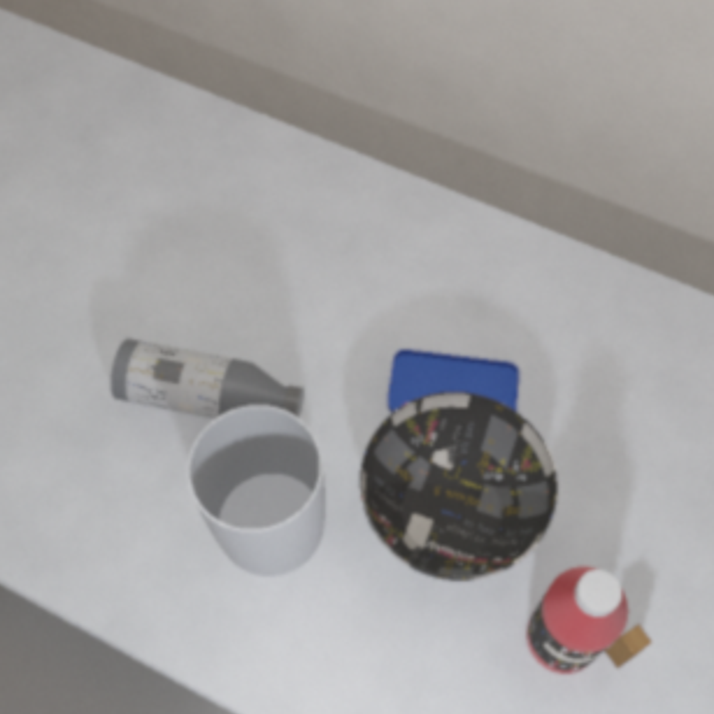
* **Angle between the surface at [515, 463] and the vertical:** 32 degrees
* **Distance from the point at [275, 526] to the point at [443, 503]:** 0.20 m
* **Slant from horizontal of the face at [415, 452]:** 53 degrees
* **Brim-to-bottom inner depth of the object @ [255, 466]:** 0.13 m
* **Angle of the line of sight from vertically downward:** 28 degrees
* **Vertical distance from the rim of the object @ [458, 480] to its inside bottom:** 0.07 m
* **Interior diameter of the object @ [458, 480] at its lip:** 0.16 m
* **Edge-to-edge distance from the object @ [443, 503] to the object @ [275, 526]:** 0.03 m
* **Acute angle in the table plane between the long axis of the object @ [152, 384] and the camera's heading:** 76 degrees
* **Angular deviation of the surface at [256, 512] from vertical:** 90 degrees
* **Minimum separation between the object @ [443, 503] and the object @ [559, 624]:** 0.03 m
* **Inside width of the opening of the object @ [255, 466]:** 0.10 m
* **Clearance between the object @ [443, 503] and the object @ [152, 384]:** 0.08 m
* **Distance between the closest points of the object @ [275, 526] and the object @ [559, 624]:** 0.19 m
